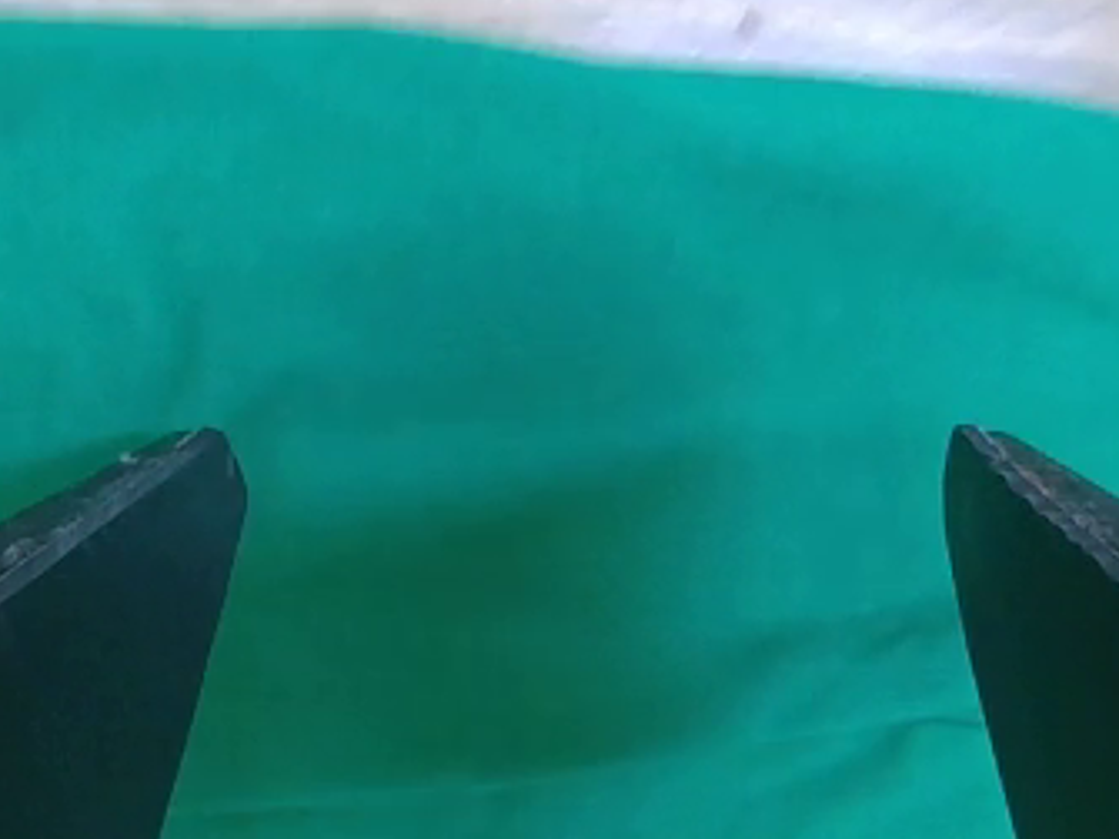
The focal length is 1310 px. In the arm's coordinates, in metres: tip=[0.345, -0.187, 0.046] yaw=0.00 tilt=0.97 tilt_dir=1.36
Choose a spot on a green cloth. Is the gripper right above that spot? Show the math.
Green cloth: at (589, 783)
Going straight down, the gripper lands at: (541, 448)
Gap right in the picture: about 0.008 m
Gap up in the picture: about -0.045 m
Picture right, in the arm's axes = (cos(yaw), sin(yaw)) = (cos(0.00), sin(0.00)) = (1.000, 0.000)
Picture up, in the arm's axes = (-sin(yaw), cos(yaw)) = (0.000, 1.000)
Move = gap right * picture right + gap up * picture up = 0.008 * (1.000, 0.000) + (-0.045) * (0.000, 1.000) = (0.008, -0.045) m
Target = tip + move = (0.345, -0.187) + (0.008, -0.045) = (0.353, -0.232) m
Distance to move = sqrt(0.008^2 + (-0.045)^2) = 0.046 m
Lined up (within 0.02 m)? 0.046 >= 0.02, so no
